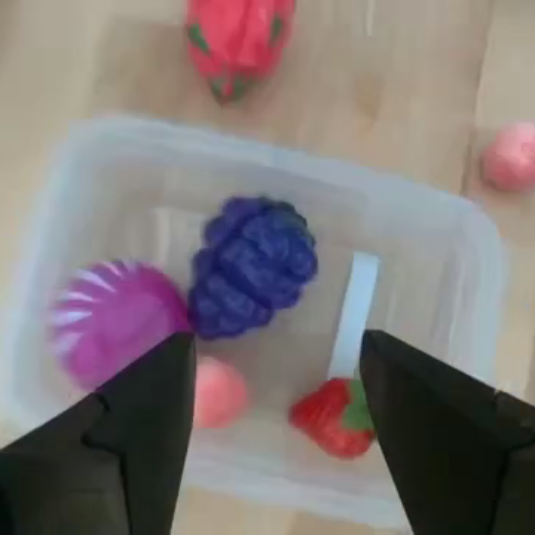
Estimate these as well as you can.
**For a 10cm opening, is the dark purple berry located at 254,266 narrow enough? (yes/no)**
Yes

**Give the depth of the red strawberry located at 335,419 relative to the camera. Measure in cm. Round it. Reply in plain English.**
It's about 19cm away.

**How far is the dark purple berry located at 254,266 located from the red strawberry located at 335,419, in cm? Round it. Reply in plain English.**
7cm or so.

